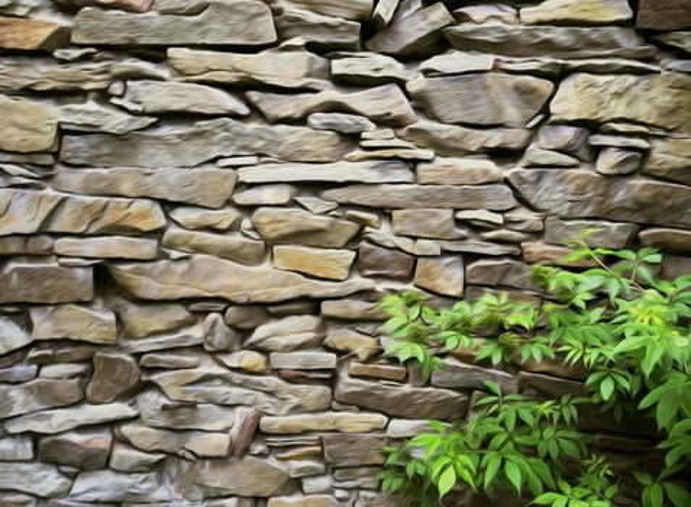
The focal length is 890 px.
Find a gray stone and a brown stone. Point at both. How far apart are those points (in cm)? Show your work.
Gray stone: at (203, 145), depth ≈ 175.4 cm
Brown stone: at (77, 448), depth ≈ 181.3 cm
Gap across the image ≈ 66.3 cm
Depth gap = 181.3 - 175.4 = 5.9 cm
Distance = √(gap across the image² + depth gap²) = √(66.3² + 5.9²) = 66.6 cm
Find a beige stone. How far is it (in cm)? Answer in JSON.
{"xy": [338, 102], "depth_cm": 174.4}
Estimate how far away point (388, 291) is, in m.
1.79
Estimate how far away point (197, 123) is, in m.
1.75
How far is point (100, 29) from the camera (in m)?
1.72
